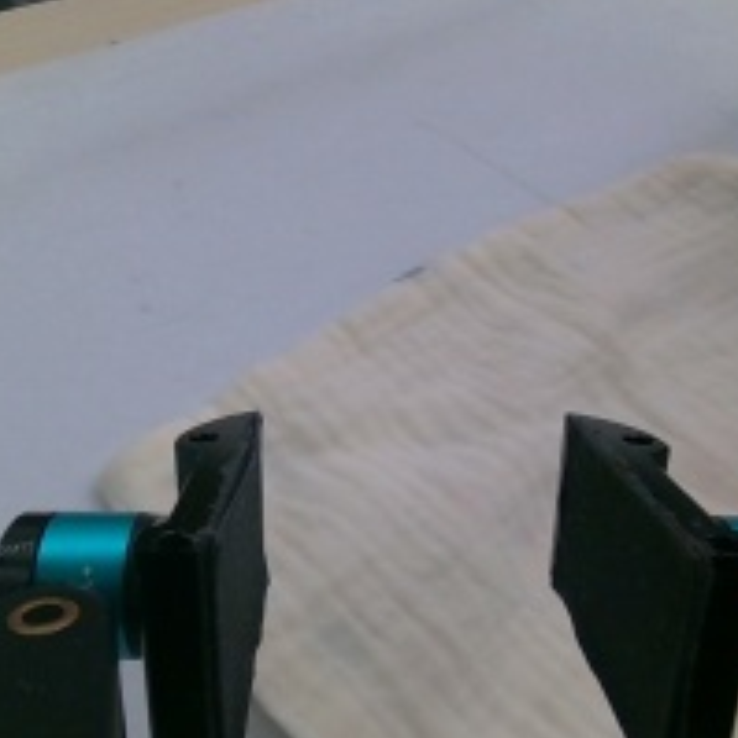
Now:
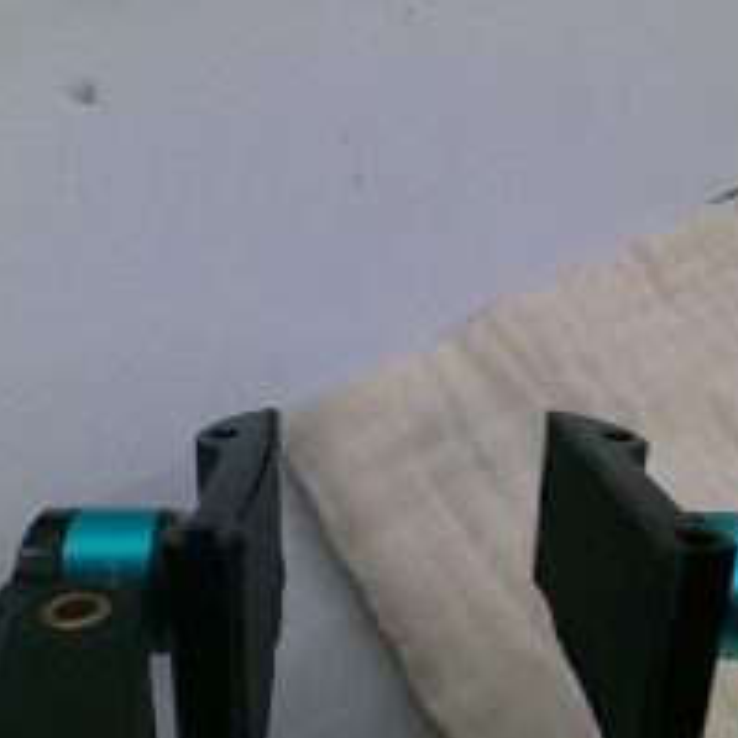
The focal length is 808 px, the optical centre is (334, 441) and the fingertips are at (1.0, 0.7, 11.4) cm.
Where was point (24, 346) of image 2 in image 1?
out of view
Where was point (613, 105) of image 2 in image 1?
[327, 223]
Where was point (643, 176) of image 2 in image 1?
[347, 270]
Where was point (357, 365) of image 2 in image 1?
[148, 429]
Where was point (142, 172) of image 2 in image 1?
out of view
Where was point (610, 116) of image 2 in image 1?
[324, 232]
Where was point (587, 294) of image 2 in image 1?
[305, 358]
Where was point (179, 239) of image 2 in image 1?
[22, 368]
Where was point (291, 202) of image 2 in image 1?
[99, 330]
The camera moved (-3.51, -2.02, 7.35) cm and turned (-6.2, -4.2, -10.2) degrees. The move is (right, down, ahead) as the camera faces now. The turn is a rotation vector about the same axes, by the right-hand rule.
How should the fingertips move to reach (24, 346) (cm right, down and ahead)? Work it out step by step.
Match in image 1: out of view, so can't triangulate
Depth by eye ≈ 13.5 cm
Right of the camera = (x − centre x) × depth / focal length = (24 − 334) × 13.5 / 808 = -5.2 cm
Down from the camera = (y − centre y) × depth / focal length = (346 − 441) × 13.5 / 808 = -1.6 cm
Offset = (right, down, depth) − fingertips = (-5.2, -1.6, 13.5) − (1.0, 0.7, 11.4) = (-6.2, -2.3, 2.1) cm
Between the fingers? no
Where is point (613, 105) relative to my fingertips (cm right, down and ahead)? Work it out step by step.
Match in image 1: (327, 223)
Lens distortion: small
With the camera's turn undone = (327, 223) rotated by (6.2, 4.2, 10.2) degrees = (435, 133)
Parallax in x = 435 − 613 = -178 px
Pixels from centre = 435 − 334 = 101 px
Depth = (focal length × move right − pixels from centre × move ahead) / parallax = (808 × (-3.51) − 101 × 7.35) / (-178) = (-2836.08 − 742.35) / (-178) = -3578.43 / (-178) = 20.1 cm
Right of the camera = (x − centre x) × depth / focal length = (613 − 334) × 20.1 / 808 = 6.9 cm
Down from the camera = (y − centre y) × depth / focal length = (105 − 441) × 20.1 / 808 = -8.4 cm
Offset = (right, down, depth) − fingertips = (6.9, -8.4, 20.1) − (1.0, 0.7, 11.4) = (5.9, -9.1, 8.7) cm
Between the fingers? no
